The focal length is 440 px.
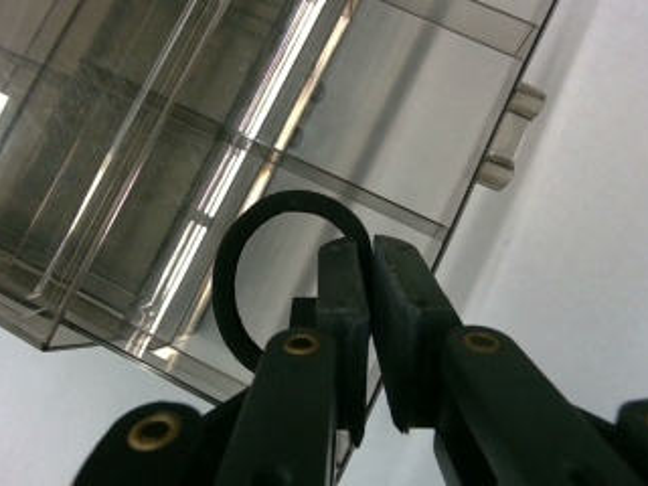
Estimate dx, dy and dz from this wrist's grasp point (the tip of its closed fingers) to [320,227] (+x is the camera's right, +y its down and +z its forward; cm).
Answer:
(-1.2, -1.5, 10.7)

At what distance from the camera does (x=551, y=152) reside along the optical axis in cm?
21.1

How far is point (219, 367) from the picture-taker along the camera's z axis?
0.703 ft

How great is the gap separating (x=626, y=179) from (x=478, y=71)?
8.7cm

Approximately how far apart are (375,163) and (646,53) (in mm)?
143

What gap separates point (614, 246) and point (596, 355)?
51mm

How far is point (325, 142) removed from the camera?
8.91 inches

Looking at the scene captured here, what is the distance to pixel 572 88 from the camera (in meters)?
0.215

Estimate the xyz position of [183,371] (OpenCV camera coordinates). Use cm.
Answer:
(-6.9, 6.3, 21.7)

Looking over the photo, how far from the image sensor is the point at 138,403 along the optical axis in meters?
0.217

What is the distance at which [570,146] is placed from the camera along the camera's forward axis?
0.210 meters

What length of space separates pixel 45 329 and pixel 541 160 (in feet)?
0.698

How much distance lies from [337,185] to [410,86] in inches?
2.52

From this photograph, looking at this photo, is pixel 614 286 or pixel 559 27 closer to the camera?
pixel 614 286

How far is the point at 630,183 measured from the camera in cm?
20.4

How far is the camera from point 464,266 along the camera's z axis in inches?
8.18

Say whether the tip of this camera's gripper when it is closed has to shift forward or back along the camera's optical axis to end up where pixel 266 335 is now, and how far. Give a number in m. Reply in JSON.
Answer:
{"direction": "forward", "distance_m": 0.101}

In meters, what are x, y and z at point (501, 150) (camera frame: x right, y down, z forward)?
(0.055, -0.029, 0.135)

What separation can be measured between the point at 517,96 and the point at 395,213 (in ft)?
0.296

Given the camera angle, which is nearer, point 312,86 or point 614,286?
point 614,286

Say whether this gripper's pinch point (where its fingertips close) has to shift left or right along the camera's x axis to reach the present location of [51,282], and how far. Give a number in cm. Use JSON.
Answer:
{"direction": "left", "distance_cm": 8.7}

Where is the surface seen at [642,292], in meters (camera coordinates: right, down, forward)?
(0.144, 0.022, 0.196)

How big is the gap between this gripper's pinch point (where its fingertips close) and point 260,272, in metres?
0.115

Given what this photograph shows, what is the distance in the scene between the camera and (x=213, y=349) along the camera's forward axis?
21.6cm

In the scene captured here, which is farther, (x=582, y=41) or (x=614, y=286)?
(x=582, y=41)
